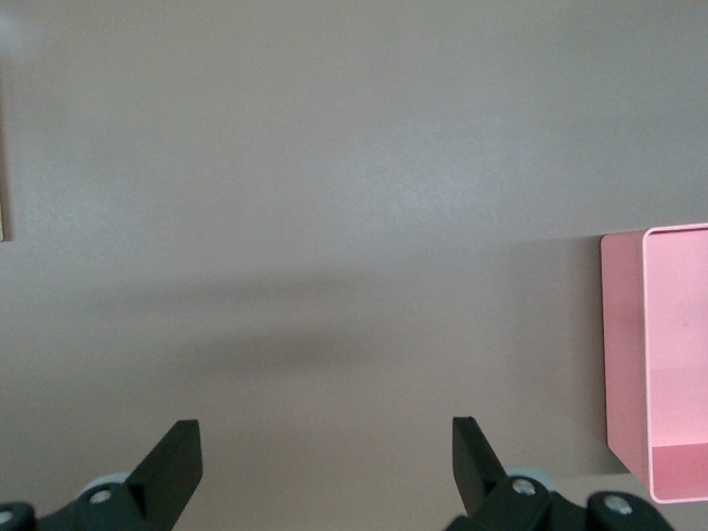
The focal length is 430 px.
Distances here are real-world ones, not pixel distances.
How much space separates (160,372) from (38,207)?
10.88 inches

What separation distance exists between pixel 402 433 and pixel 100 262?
474 mm

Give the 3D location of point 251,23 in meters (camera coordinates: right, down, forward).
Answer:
(-0.135, -0.314, 0.547)

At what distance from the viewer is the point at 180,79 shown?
0.555m

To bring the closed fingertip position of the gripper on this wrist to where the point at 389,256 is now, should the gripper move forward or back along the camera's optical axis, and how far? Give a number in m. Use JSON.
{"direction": "forward", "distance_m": 0.408}

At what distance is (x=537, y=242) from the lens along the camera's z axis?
568 mm

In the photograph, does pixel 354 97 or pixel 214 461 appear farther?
pixel 214 461

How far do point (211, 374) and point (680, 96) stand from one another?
0.722 m

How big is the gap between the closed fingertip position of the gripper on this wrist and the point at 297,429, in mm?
467

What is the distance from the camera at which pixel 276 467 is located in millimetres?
599

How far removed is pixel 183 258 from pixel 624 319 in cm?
56.9

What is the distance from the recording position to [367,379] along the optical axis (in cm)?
58.7

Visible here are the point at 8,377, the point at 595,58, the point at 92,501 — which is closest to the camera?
the point at 92,501

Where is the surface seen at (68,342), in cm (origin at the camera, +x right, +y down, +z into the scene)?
(-39.9, 10.4, 58.6)

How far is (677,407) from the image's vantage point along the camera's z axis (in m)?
0.581

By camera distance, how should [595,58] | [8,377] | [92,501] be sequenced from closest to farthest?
[92,501]
[595,58]
[8,377]

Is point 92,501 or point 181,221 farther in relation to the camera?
point 181,221

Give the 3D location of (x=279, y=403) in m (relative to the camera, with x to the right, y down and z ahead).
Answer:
(-0.107, 0.188, 0.591)

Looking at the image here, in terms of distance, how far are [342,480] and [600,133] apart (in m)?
0.585

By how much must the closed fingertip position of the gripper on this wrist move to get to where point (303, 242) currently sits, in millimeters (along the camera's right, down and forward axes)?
(-60, -92, 408)

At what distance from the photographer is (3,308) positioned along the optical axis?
22.95 inches

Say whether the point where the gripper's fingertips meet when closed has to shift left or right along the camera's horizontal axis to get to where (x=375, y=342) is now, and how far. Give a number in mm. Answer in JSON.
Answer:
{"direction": "right", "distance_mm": 36}

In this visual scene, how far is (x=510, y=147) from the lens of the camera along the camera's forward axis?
55.7cm

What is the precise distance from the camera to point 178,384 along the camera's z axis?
59.0cm

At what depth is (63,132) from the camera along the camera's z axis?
56.2 centimetres

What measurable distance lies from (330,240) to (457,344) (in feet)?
0.729
